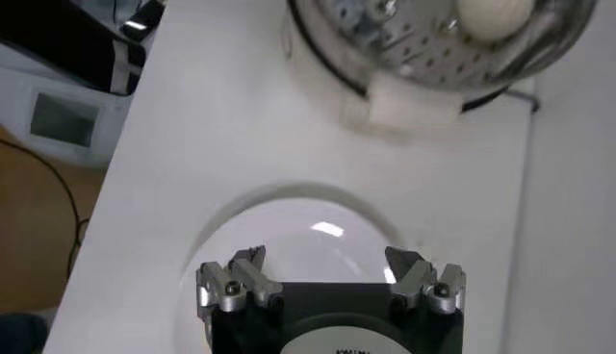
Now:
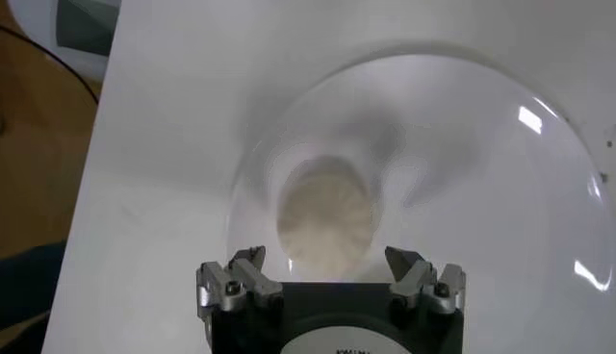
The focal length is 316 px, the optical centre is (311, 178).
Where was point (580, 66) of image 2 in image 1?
[399, 195]
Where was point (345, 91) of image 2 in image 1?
[252, 216]
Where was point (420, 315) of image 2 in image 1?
on the gripper
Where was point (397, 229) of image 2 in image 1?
hidden
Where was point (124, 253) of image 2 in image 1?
[97, 328]
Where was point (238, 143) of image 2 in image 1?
[184, 247]
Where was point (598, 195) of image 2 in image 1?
hidden
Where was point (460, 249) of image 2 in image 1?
hidden
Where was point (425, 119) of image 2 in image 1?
[305, 231]
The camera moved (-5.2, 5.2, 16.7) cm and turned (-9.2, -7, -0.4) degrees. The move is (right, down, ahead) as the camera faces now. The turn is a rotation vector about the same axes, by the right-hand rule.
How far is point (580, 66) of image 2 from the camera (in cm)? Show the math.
Match in image 1: (399, 195)
Lens distortion: small
With the camera's turn undone = (399, 195) rotated by (9.2, 7, 0.4) degrees = (443, 144)
Shift in x = 443 − 580 = -137 px
Pixels from centre = 443 − 311 = 132 px
Depth = (focal length × move right − pixels from centre × move ahead) ÷ shift = (316 × (-5.2) − 132 × 16.7) ÷ (-137) = (-1643.2 − 2204.4) ÷ (-137) = -3847.6 ÷ (-137) = 28.1 cm
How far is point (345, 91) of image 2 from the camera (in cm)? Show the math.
Match in image 1: (252, 216)
Lens distortion: small
With the camera's turn undone = (252, 216) rotated by (9.2, 7, 0.4) degrees = (291, 165)
Shift in y = 165 − 91 = 74 px
Pixels from centre = 165 − 178 = -13 px
Depth = (focal length × move down − pixels from centre × move ahead) ÷ shift = (316 × 5.2 − (-13) × 16.7) ÷ 74 = (1643.2 − (-217.1)) ÷ 74 = 1860.3 ÷ 74 = 25.1 cm
